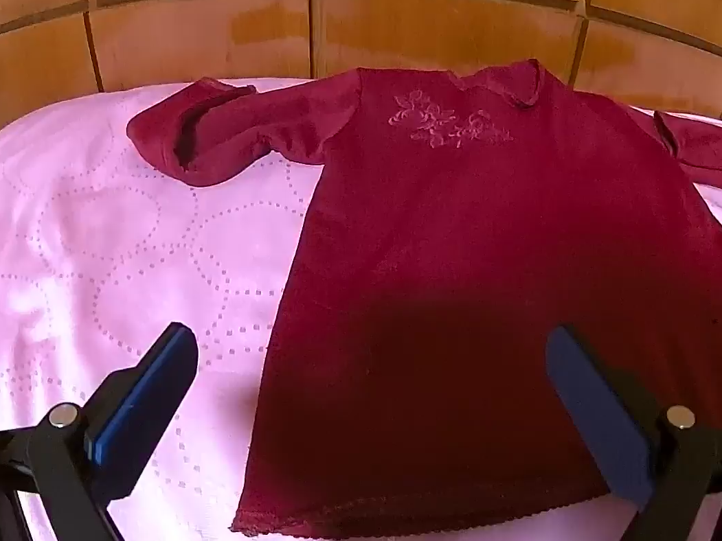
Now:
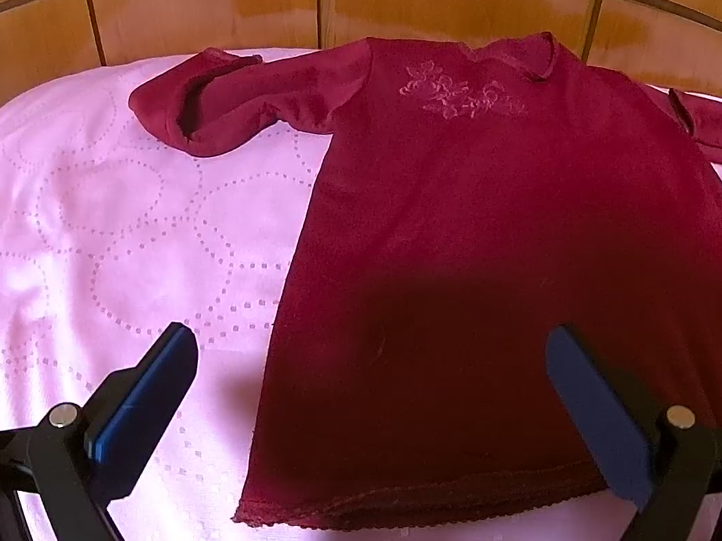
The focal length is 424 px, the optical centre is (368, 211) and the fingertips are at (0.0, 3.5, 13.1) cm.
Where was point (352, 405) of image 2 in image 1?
[342, 422]
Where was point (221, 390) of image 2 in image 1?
[218, 408]
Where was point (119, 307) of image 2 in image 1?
[120, 330]
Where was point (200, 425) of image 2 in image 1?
[198, 441]
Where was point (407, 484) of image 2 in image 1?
[394, 494]
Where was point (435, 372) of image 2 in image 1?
[422, 390]
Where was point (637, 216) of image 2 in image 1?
[619, 239]
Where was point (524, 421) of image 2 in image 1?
[507, 436]
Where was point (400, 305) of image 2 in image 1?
[389, 328]
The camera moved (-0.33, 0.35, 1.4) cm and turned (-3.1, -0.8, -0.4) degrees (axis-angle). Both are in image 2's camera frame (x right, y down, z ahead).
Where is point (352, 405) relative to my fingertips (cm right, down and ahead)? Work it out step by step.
In image 1: (342, 422)
Lens distortion: too large to triangulate
Depth: about 18.9 cm
Right of the camera: about -0.8 cm
Down from the camera: about 9.4 cm
From the fingertips = (right, down, depth) - fingertips = (-0.8, 9.4, 18.9) - (0.0, 3.5, 13.1) = (-0.8, 5.9, 5.8) cm
Between the fingers? no
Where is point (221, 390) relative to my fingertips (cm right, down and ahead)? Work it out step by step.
In image 1: (218, 408)
Lens distortion: too large to triangulate
Depth: about 20.0 cm
Right of the camera: about -7.7 cm
Down from the camera: about 9.5 cm
From the fingertips = (right, down, depth) - fingertips = (-7.7, 9.5, 20.0) - (0.0, 3.5, 13.1) = (-7.7, 6.0, 6.9) cm
Between the fingers? no
